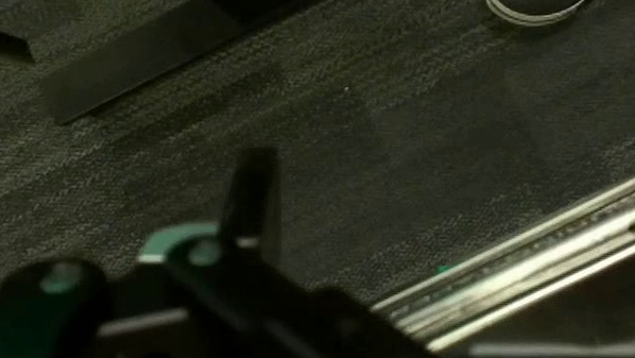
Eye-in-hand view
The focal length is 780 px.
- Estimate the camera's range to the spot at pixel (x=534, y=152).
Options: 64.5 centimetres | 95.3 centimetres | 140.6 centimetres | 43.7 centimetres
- 95.3 centimetres
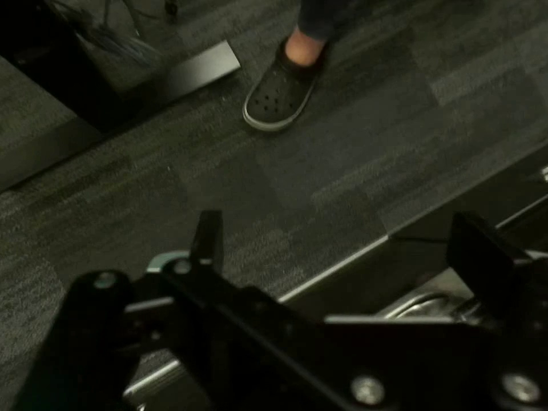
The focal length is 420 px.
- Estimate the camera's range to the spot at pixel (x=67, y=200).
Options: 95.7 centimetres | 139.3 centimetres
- 95.7 centimetres
